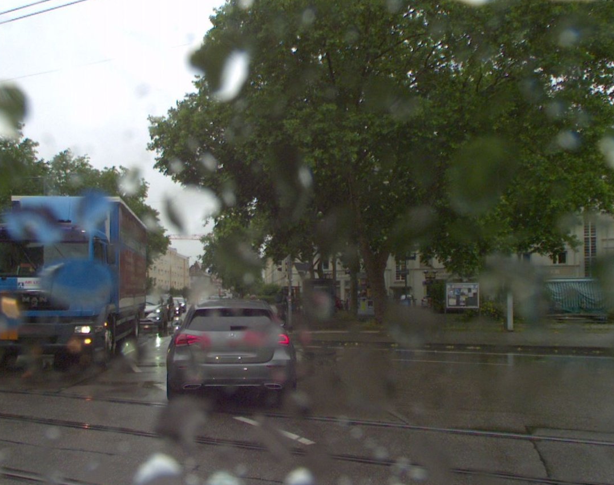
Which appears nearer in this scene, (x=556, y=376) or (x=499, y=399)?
(x=499, y=399)

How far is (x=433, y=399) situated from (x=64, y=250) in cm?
884

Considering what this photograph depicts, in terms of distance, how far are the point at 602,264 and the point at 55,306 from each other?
72230 millimetres

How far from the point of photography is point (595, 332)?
22138 mm

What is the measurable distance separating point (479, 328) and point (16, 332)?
763 inches

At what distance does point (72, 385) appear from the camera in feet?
27.6

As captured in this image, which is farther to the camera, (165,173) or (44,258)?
(165,173)

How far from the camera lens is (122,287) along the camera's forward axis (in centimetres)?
1292

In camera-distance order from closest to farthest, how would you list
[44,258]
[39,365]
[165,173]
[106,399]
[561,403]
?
[106,399], [561,403], [39,365], [44,258], [165,173]

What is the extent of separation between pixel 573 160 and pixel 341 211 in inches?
722

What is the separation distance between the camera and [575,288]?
41578 mm

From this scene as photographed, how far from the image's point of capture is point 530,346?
59.1ft

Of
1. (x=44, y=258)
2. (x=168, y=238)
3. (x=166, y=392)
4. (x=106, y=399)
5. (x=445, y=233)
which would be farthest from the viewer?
(x=168, y=238)

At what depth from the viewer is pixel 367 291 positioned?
1262 inches

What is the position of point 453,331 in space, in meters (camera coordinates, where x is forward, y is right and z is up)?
(22.64, 5.52, -3.49)

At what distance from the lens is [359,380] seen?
981cm

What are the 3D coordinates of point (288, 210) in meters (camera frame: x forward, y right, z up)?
(41.73, -1.76, 2.30)

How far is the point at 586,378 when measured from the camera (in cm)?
1068

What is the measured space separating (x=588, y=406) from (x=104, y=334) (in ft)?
28.0

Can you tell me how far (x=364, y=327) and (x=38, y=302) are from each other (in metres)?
18.9

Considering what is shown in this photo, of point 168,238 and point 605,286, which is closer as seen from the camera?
point 605,286

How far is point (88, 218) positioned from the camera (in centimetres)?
1175

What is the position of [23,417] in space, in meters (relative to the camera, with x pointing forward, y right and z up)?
(9.65, -5.45, -3.28)
